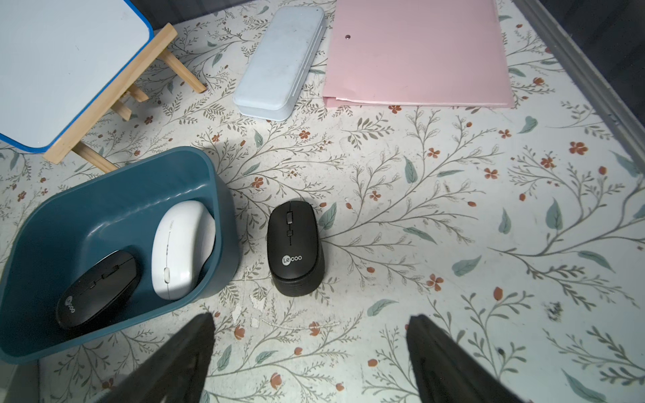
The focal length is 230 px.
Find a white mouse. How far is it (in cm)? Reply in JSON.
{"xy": [184, 237], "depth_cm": 25.8}
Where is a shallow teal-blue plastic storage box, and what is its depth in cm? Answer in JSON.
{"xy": [104, 216], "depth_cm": 31.3}
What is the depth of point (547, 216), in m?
0.230
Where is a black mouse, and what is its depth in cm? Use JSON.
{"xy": [294, 249], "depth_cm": 23.3}
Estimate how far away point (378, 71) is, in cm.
32.2
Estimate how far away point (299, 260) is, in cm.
22.8
